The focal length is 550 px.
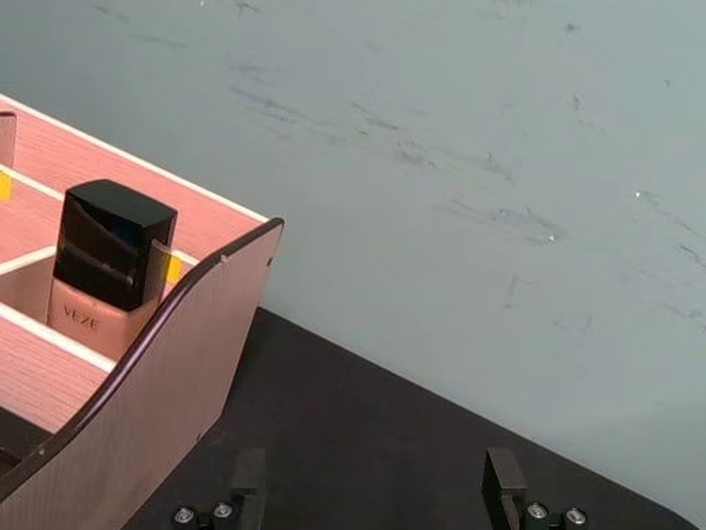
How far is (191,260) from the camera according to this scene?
0.241 meters

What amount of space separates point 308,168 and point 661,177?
0.836 ft

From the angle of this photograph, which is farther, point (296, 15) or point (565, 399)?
point (565, 399)

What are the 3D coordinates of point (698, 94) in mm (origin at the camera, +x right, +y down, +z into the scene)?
(220, -108, 350)

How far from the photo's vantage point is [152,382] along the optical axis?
209 millimetres

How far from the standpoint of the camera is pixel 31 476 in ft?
0.502

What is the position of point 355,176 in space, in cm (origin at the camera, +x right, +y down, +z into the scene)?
(0.2, -6.9, 43.1)

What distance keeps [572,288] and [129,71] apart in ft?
1.305

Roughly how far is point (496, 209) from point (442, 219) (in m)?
0.041

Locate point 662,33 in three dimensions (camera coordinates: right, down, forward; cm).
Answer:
(19.4, -14.5, 34.6)

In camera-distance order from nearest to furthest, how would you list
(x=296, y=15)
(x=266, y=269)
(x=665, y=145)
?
(x=266, y=269)
(x=665, y=145)
(x=296, y=15)

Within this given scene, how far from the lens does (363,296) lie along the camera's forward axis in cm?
46.0

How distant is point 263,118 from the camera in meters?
0.439

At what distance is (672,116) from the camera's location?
0.358 metres

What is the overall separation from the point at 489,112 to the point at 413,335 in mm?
186

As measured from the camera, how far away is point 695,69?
1.137 ft

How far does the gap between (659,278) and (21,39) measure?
1.826ft

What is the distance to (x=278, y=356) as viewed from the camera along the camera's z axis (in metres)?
0.418

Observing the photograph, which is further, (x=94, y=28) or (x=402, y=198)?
(x=94, y=28)

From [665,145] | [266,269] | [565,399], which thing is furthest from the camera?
[565,399]

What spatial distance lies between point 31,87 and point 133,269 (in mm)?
378

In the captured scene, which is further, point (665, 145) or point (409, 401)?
point (409, 401)

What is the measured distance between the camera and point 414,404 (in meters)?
0.422
